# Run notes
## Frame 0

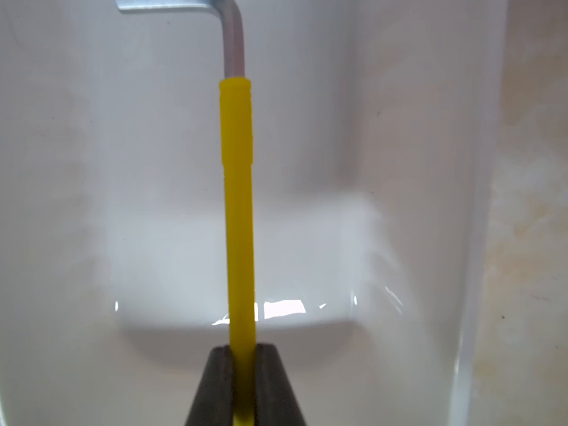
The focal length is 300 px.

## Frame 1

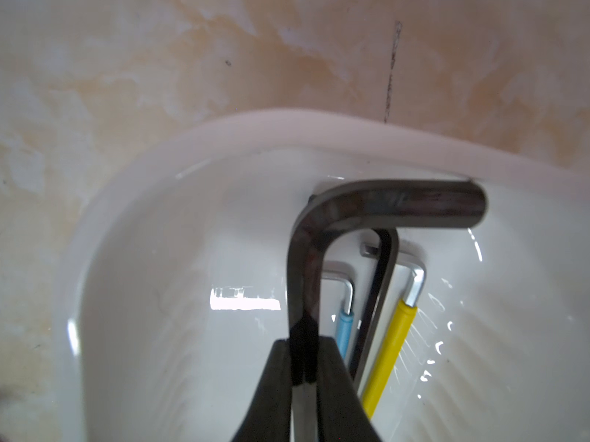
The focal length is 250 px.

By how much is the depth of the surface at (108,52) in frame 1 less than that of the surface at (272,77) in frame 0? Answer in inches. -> 1.9 in.
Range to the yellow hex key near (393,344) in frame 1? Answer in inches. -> 5.3 in.
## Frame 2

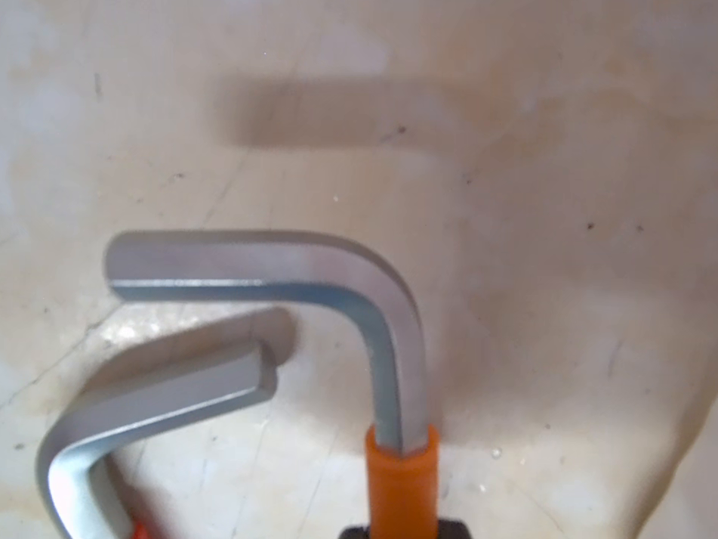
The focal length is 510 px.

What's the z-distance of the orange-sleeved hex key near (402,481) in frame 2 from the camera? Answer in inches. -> 3.0 in.
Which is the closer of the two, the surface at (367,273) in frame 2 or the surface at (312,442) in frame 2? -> The surface at (367,273) in frame 2.
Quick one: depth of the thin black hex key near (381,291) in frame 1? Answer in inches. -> 4.8 in.
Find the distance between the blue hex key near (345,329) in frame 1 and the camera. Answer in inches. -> 5.2 in.
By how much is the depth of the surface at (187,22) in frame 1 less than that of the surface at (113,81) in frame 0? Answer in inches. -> 1.6 in.
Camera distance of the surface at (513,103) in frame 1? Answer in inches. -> 4.3 in.
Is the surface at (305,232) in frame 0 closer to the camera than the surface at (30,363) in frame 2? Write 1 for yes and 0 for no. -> 0
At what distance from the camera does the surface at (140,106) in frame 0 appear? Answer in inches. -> 5.4 in.
